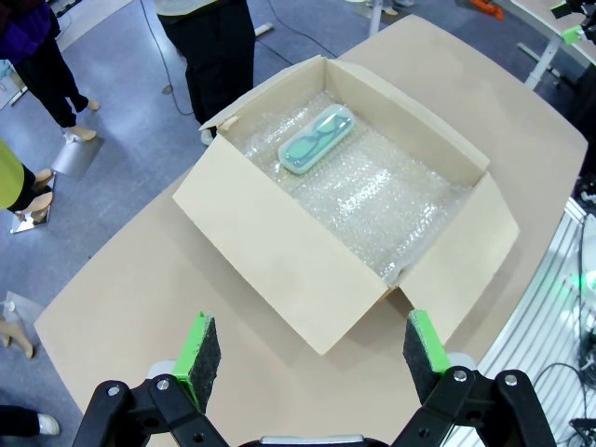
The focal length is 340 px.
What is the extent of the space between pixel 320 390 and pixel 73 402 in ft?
4.993

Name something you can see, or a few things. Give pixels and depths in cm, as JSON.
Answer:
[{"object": "box", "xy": [279, 261], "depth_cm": 45.8}]

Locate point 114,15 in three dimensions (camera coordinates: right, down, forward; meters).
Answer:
(-1.699, -1.971, 2.342)

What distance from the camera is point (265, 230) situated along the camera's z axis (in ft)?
1.537

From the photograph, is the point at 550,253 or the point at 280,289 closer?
the point at 280,289

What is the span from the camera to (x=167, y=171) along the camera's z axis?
5.451ft

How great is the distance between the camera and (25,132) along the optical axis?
1861 mm

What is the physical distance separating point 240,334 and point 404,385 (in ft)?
0.865

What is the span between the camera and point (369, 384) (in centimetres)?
46.4

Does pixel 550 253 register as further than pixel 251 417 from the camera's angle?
Yes

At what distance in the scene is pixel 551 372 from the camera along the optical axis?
21.98 inches

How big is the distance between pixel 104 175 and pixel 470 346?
6.163 ft

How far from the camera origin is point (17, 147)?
1.815m

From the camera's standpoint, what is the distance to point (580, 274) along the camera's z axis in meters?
0.627

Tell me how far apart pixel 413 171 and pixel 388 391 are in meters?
0.377

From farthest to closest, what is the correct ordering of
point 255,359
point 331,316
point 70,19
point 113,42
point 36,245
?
point 70,19 → point 113,42 → point 36,245 → point 255,359 → point 331,316

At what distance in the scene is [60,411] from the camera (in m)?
1.222

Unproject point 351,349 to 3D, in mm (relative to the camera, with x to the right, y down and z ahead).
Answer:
(81, 182, 485)
